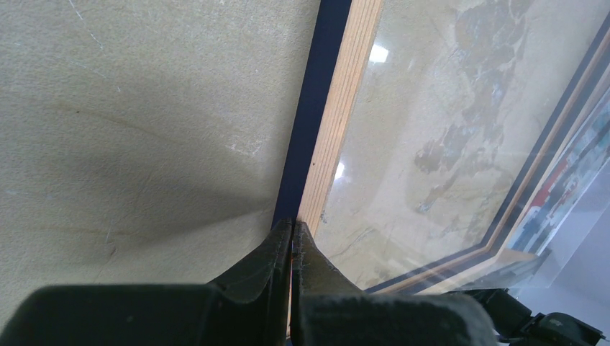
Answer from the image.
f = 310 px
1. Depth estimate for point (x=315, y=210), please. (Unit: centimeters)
It's roughly 15.9 centimeters from the lens.
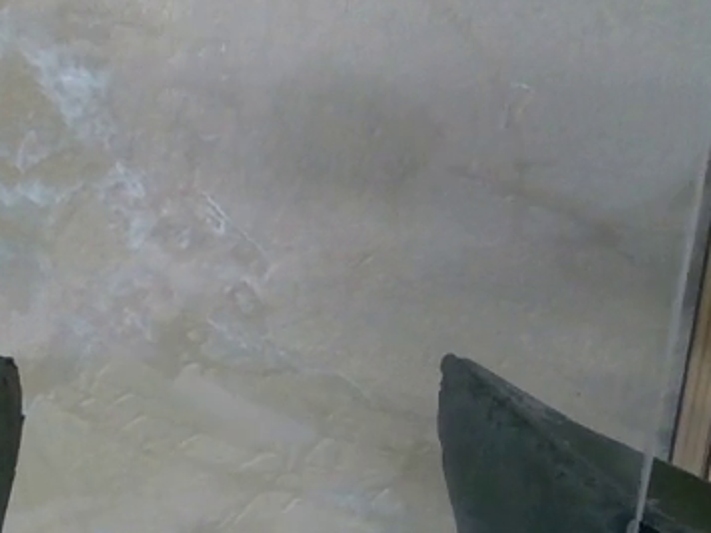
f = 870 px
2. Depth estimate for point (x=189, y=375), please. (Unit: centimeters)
It's roughly 21.8 centimeters from the lens.
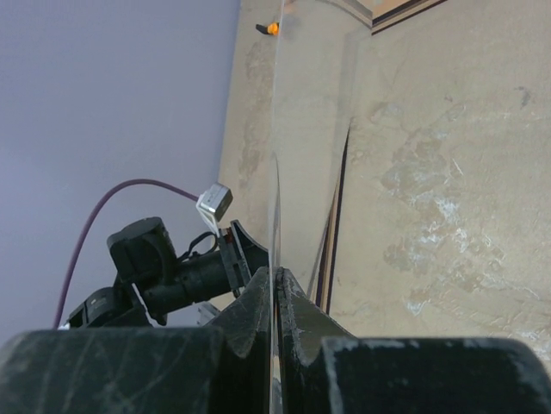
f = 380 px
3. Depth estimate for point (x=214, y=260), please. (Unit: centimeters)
It's roughly 47.0 centimeters from the lens.
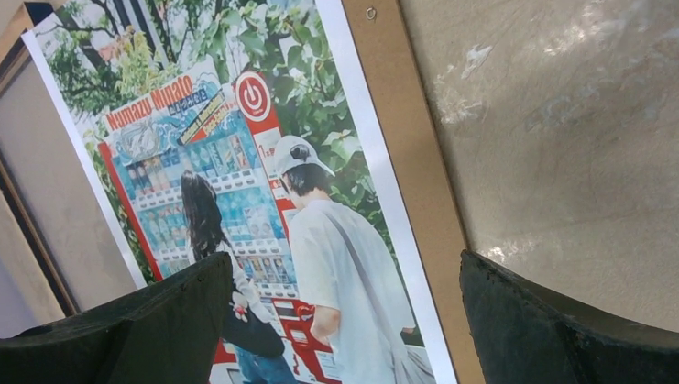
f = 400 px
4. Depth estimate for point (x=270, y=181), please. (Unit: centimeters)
It's roughly 25.9 centimeters from the lens.
